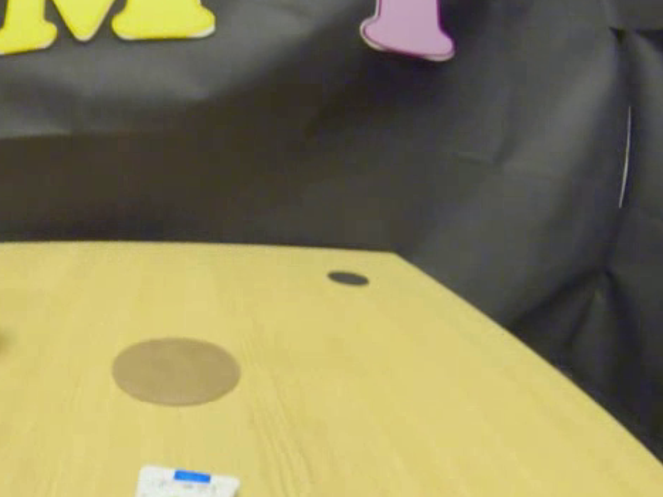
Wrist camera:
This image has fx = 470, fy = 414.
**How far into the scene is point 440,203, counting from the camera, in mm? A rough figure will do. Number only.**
724

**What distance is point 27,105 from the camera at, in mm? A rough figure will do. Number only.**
553

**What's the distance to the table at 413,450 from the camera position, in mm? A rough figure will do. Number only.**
252

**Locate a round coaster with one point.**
175,371

